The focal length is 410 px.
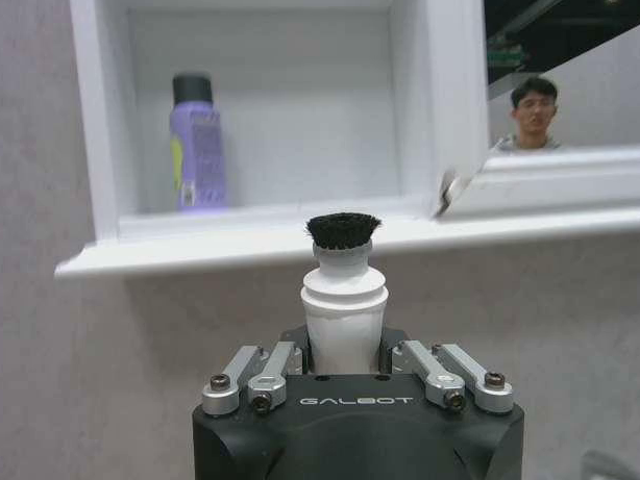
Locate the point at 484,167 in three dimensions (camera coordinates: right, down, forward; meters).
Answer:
(0.139, -0.062, 0.347)

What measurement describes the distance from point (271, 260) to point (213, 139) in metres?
0.124

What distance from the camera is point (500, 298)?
18.80 inches

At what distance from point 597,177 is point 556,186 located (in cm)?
4.1

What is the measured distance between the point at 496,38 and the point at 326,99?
172 mm

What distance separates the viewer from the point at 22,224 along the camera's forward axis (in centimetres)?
40.2

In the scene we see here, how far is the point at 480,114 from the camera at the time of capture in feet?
1.123

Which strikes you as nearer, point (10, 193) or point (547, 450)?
point (10, 193)

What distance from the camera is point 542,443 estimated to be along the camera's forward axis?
0.496 meters

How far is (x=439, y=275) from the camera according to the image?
0.465 meters

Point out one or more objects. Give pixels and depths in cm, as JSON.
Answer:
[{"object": "cabinet", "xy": [246, 245], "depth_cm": 31.9}, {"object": "purple bottle", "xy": [199, 143], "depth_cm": 34.8}, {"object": "white bottle", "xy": [343, 316], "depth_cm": 18.0}]

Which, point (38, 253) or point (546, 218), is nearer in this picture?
point (546, 218)

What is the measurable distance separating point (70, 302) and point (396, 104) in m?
0.393

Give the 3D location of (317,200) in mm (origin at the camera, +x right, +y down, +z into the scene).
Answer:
(-3, -42, 440)

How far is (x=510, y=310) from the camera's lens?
480 mm

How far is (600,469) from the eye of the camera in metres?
0.414

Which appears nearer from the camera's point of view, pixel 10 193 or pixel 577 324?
pixel 10 193

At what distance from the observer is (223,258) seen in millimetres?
309
